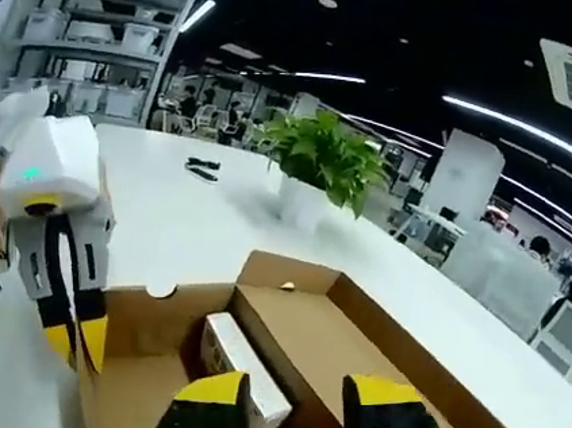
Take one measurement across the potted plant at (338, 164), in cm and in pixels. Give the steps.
Physical span ≈ 26.5 cm
Endpoints: (282, 177), (379, 155)
Span in the image = sqrt((379 - 282)^2 + (177 - 155)^2) = 99 px
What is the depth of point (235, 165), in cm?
129.9
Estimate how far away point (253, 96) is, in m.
5.09
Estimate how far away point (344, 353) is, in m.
0.27
